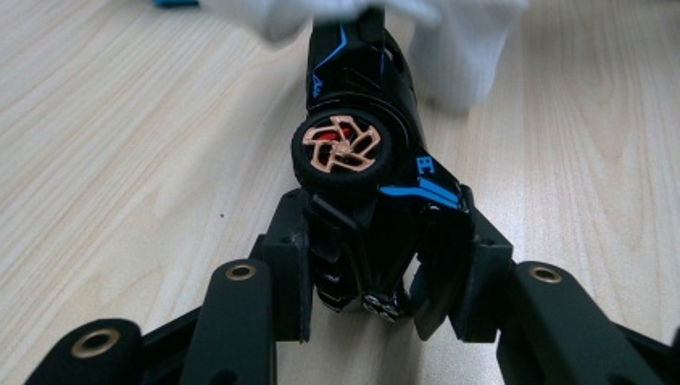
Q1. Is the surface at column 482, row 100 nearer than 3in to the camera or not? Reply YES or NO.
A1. NO

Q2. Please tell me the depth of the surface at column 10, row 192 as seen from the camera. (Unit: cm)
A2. Roughly 15.5cm

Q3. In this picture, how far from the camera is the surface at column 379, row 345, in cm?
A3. Roughly 11.3cm

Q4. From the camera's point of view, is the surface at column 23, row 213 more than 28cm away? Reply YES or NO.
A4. NO

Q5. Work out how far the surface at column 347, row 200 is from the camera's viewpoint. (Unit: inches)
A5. Roughly 2.6in

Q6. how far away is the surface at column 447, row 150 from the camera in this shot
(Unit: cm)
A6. Roughly 15.8cm

